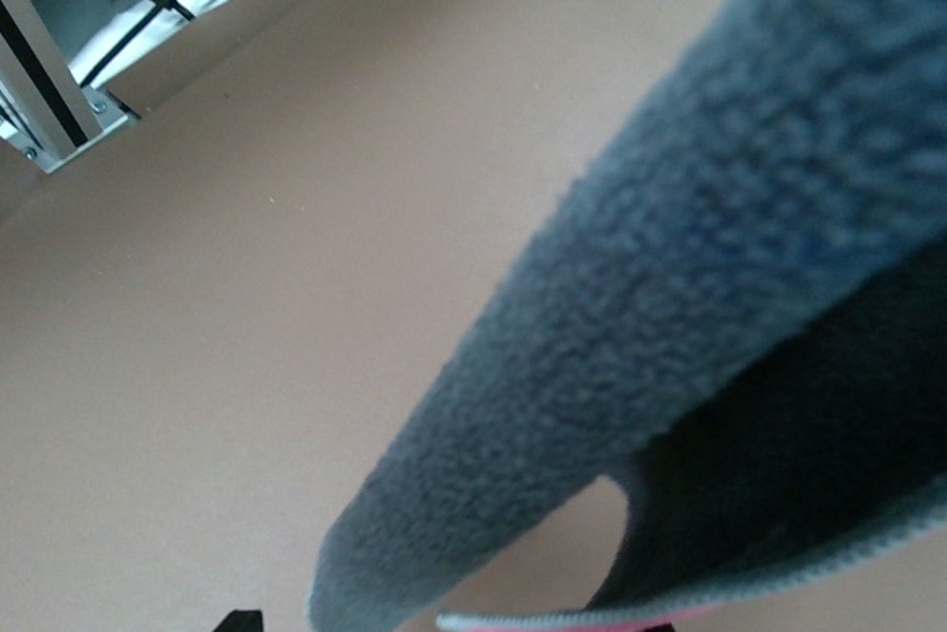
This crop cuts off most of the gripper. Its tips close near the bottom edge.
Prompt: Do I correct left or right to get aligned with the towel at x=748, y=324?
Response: right

